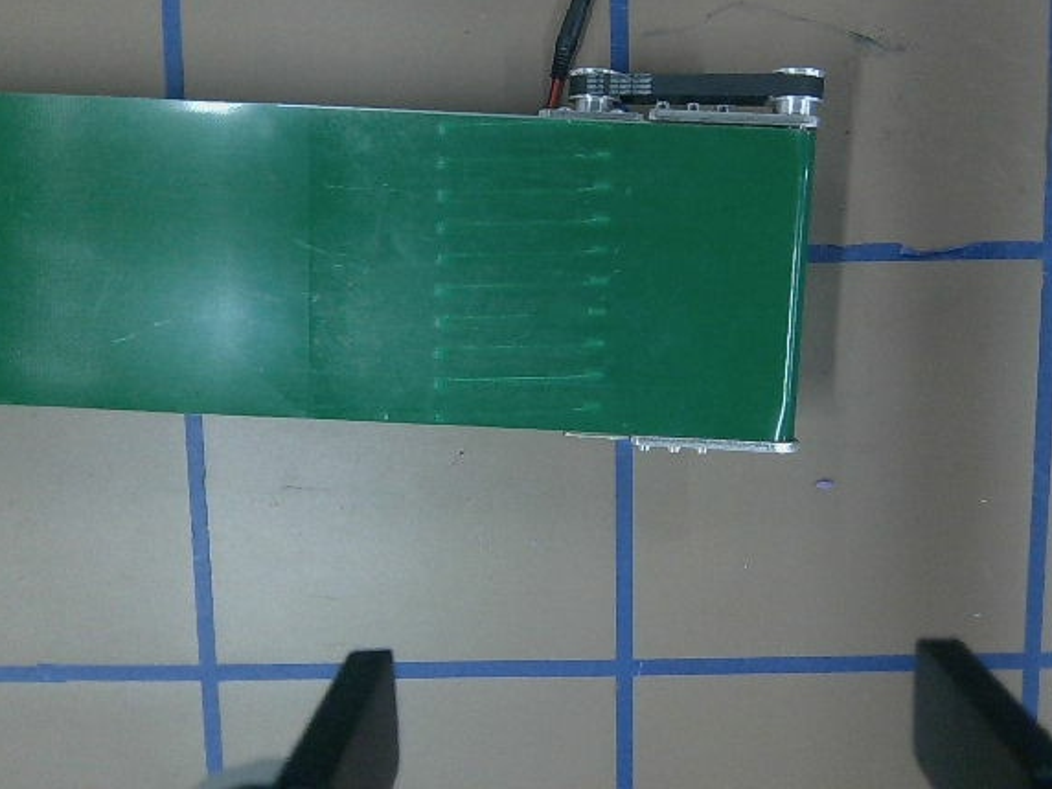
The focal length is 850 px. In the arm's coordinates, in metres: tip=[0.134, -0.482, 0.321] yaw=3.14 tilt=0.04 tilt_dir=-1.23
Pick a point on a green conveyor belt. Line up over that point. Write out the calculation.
Green conveyor belt: at (203, 256)
Spot straight below the gripper: (620, 442)
Error right in the picture ≈ -0.195 m
Error up in the picture ≈ 0.091 m
Picture right, in the arm's axes = (cos(yaw), sin(yaw)) = (cos(3.14), sin(3.14)) = (-1.000, 0.002)
Picture up, in the arm's axes = (-sin(yaw), cos(yaw)) = (-0.002, -1.000)
Move = error right * picture right + error up * picture up = -0.195 * (-1.000, 0.002) + 0.091 * (-0.002, -1.000) = (0.195, -0.091) m
New position = tip + move = (0.134, -0.482) + (0.195, -0.091) = (0.329, -0.573) m
Length of the move = sqrt(0.195^2 + (-0.091)^2) = 0.215 m
Lined up to begin with (within 0.02 m)? 0.215 >= 0.02, so no
